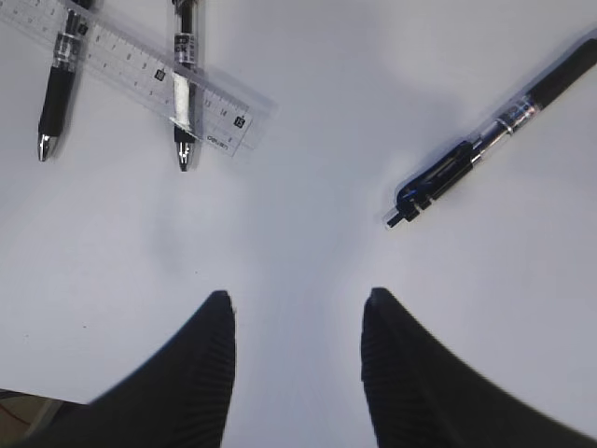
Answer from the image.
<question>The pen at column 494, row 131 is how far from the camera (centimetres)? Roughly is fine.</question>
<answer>About 23 centimetres from the camera.</answer>
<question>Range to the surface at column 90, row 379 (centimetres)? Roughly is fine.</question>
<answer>It's roughly 29 centimetres from the lens.</answer>
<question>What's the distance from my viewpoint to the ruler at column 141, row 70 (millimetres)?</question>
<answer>It's roughly 247 millimetres from the lens.</answer>
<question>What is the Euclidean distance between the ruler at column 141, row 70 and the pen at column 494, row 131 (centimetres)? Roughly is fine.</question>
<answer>They're about 19 centimetres apart.</answer>
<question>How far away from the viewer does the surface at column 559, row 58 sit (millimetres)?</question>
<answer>It's 228 millimetres away.</answer>
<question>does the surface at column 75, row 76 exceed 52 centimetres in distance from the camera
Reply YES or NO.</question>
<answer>NO.</answer>
